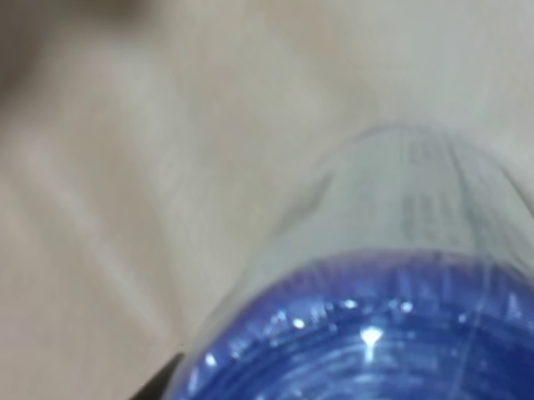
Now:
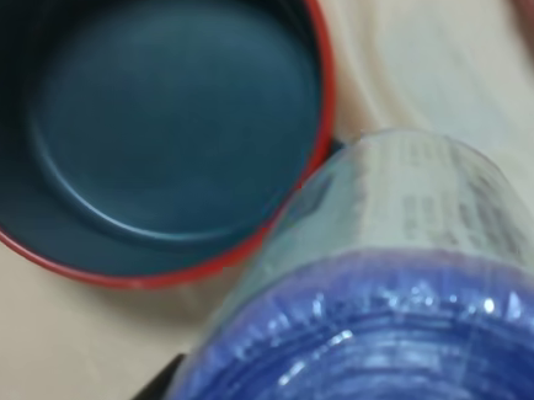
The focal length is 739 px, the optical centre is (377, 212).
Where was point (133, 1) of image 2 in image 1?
out of view
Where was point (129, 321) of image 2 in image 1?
out of view
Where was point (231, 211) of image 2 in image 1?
out of view
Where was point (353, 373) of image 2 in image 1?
moved
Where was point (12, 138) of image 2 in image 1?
out of view
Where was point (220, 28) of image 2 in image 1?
out of view
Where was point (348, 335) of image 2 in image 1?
moved
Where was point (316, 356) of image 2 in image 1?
moved
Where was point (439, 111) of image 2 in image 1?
out of view
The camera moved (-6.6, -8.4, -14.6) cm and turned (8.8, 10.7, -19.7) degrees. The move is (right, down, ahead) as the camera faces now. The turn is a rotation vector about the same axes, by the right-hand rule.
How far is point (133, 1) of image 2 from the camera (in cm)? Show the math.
Match in image 1: out of view, so can't triangulate
Estimated depth: about 31.6 cm
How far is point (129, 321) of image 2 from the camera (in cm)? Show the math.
Match in image 1: out of view, so can't triangulate
Estimated depth: about 32.9 cm
